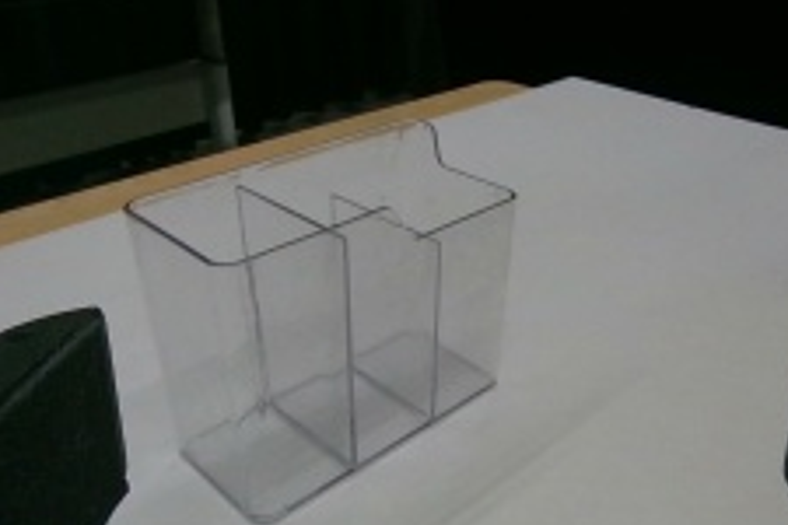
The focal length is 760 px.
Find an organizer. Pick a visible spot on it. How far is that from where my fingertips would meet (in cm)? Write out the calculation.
Where the fingertips would meet: pixel (467, 391), depth ≈ 11.2 cm
Organizer: pixel (323, 260), depth ≈ 22.6 cm
Ahead = object depth - fingertip depth = 22.6 - 11.2 = 11.4 cm
Right of the fingertips ≈ -3.2 cm
Down from the fingertips ≈ -3.7 cm
Total distance = √(ahead² + right² + down²) = √(11.4² + (-3.2)² + (-3.7)²) = 12.4 cm
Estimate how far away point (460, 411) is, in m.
0.32
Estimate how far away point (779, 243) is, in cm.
44.7
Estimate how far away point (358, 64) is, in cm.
265.1
